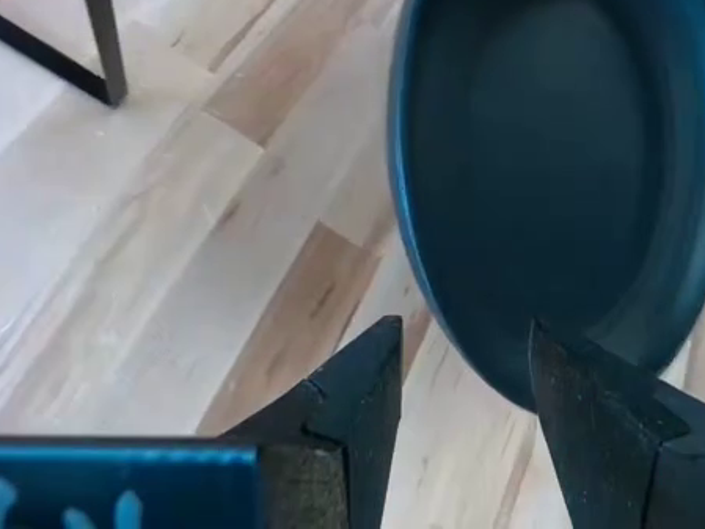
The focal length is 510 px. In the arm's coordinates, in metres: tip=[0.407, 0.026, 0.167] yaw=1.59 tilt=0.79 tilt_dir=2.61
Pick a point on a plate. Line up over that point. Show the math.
Plate: at (567, 168)
Spot straight below the gripper: (286, 380)
Offset right in the picture ≈ 0.077 m
Offset up in the picture ≈ 0.078 m
Picture right, in the arm's axes = (cos(yaw), sin(yaw)) = (cos(1.59), sin(1.59)) = (-0.019, 1.000)
Picture up, in the arm's axes = (-sin(yaw), cos(yaw)) = (-1.000, -0.019)
Move = offset right × picture right + offset up × picture up = 0.077 × (-0.019, 1.000) + 0.078 × (-1.000, -0.019) = (-0.079, 0.076) m
Target = tip + move = (0.407, 0.026) + (-0.079, 0.076) = (0.328, 0.102) m
Distance to move = √((-0.079)² + 0.076²) = 0.110 m
Lined up already (within 0.02 m)? 0.110 ≥ 0.02, so no
